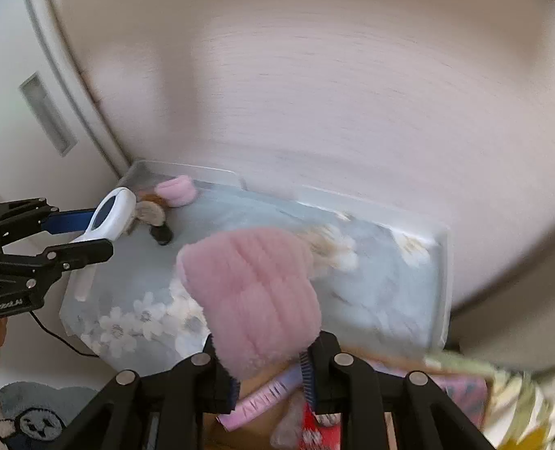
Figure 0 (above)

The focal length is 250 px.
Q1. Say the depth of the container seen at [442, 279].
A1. 30.4 cm

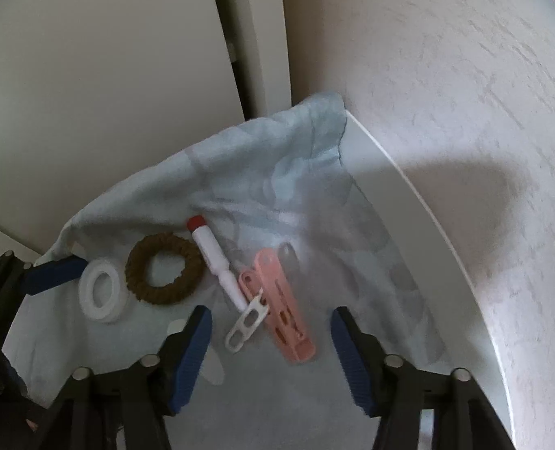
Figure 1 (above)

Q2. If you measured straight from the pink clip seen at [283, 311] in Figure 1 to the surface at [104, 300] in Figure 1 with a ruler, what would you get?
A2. 11.0 cm

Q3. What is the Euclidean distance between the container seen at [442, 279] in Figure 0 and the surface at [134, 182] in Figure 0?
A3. 61.1 cm

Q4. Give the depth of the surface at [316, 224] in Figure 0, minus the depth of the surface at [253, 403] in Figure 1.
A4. 29.2 cm

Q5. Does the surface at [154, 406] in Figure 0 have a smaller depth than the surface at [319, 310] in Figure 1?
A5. Yes

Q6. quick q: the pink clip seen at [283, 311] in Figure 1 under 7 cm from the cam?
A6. No

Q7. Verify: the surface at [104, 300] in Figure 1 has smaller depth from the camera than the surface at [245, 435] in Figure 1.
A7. No

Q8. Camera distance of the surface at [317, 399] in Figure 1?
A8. 9.3 cm

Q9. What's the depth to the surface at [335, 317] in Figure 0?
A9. 30.1 cm

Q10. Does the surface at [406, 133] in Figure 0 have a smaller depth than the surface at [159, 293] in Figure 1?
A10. No

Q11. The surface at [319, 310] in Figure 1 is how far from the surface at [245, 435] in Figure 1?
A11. 7.4 cm

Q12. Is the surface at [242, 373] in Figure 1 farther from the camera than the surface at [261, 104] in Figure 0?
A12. No

